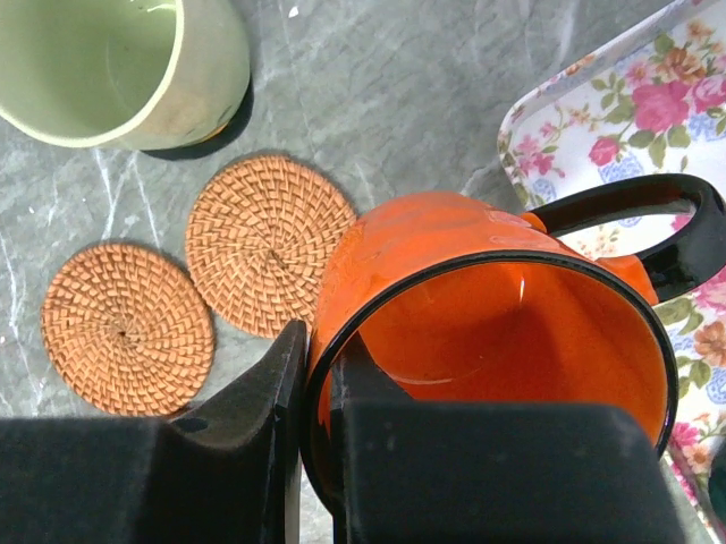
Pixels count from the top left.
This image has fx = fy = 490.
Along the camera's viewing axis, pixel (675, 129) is 23.5 centimeters out.
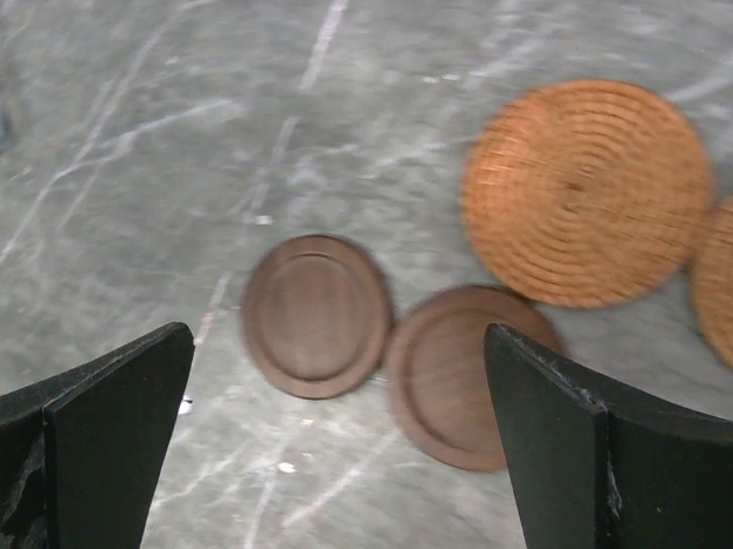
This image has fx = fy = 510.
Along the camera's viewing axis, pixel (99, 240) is 34.1 centimeters out.
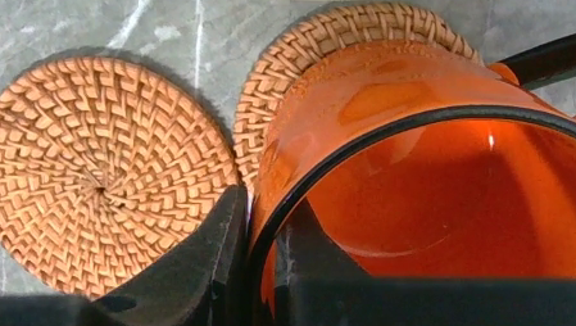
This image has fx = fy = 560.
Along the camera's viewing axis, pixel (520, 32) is 18.5 centimeters out.
